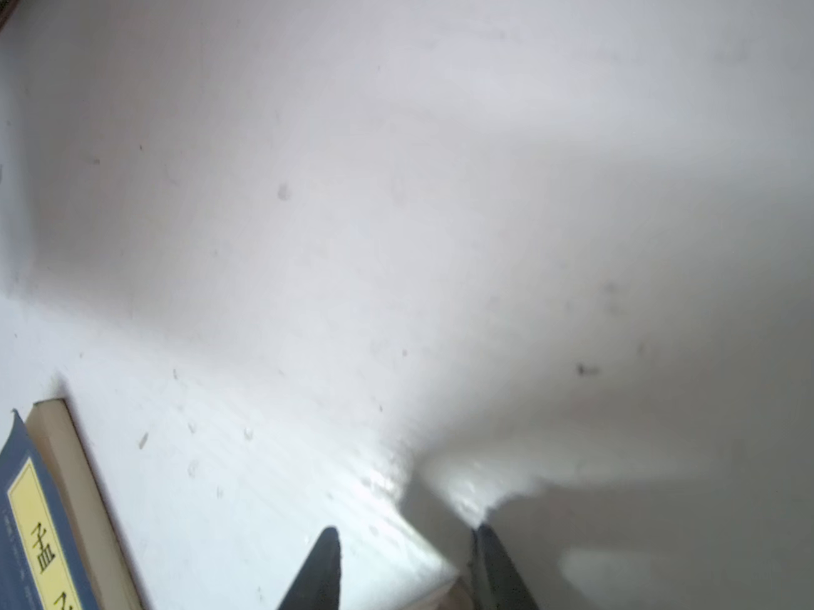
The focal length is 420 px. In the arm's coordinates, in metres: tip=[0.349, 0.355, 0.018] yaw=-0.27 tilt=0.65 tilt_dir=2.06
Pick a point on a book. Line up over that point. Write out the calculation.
Book: pixel (57, 604)
Where the gripper would land: (423, 534)
Gap right in the image ≈ -0.157 m
Gap up in the image ≈ -0.062 m
Image right, in the arm's axes = (cos(yaw), sin(yaw)) = (cos(-0.27), sin(-0.27)) = (0.964, -0.267)
Image up, in the arm's axes = (-sin(yaw), cos(yaw)) = (0.267, 0.964)
Move = gap right × image right + gap up × image up = -0.157 × (0.964, -0.267) + (-0.062) × (0.267, 0.964) = (-0.168, -0.018) m
Goal = tip + move = (0.349, 0.355) + (-0.168, -0.018) = (0.181, 0.337) m
Distance to move = √((-0.168)² + (-0.018)²) = 0.169 m
Already lined up (within 0.02 m)? 0.169 ≥ 0.02, so no
